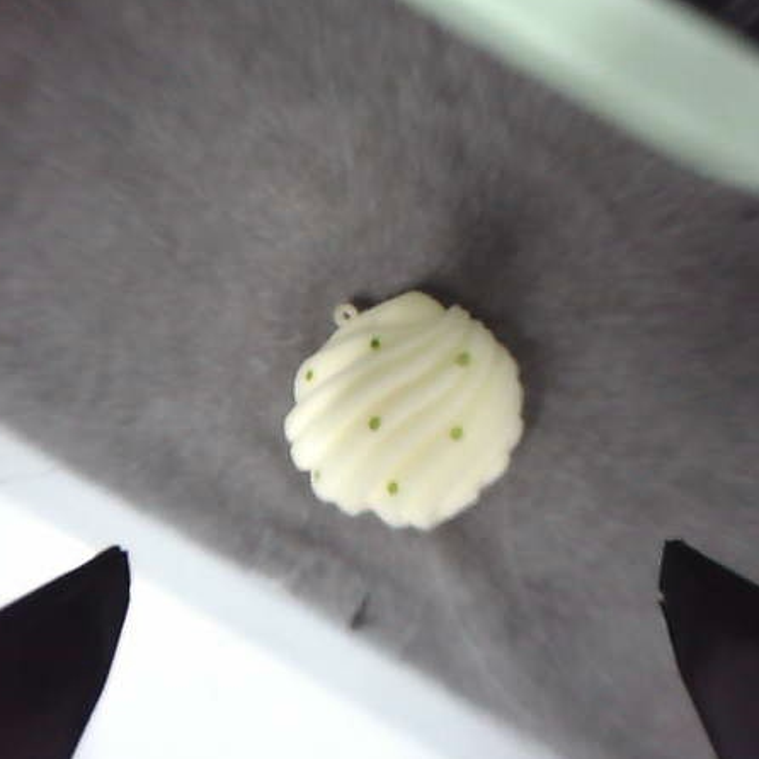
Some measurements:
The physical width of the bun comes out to 5.4 cm.
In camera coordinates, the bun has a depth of 17.1 cm.
